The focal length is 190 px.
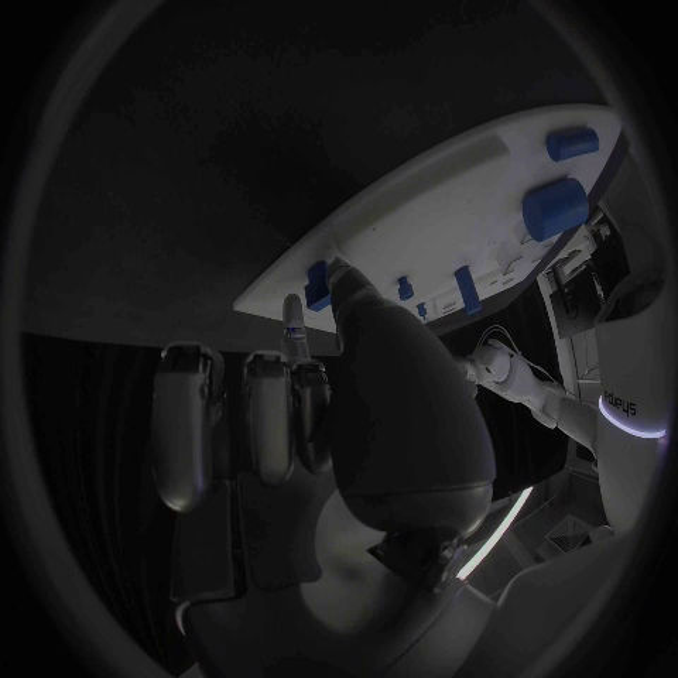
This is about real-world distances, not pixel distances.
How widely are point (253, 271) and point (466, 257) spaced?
0.625 ft

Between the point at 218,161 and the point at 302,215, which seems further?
the point at 302,215

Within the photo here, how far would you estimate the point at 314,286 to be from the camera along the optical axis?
13.9 centimetres

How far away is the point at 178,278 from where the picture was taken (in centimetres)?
11.6

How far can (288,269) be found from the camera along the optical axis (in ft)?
0.46

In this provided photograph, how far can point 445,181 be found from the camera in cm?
7.5

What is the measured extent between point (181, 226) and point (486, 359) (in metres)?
0.60

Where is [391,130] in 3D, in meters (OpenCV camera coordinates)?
(0.027, -0.080, 0.068)

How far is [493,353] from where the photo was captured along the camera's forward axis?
1.312 ft

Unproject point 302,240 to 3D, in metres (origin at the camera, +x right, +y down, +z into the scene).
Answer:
(-0.022, -0.052, 0.121)

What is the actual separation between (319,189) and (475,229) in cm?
11.7

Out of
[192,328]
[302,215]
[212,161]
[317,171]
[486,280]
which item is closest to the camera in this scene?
[212,161]

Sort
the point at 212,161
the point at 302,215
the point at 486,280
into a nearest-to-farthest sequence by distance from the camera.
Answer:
1. the point at 212,161
2. the point at 302,215
3. the point at 486,280

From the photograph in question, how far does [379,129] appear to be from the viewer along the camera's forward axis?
0.221 ft

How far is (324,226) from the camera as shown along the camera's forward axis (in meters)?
0.11

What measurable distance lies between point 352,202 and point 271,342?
0.23m

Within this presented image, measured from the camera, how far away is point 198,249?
0.333 ft

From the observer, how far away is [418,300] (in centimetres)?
26.8

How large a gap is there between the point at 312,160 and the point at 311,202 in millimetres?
24

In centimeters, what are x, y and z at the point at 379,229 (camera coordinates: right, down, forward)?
(2.5, -4.9, 10.0)

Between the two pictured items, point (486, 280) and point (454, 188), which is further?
point (486, 280)

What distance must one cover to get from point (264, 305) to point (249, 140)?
13.0cm
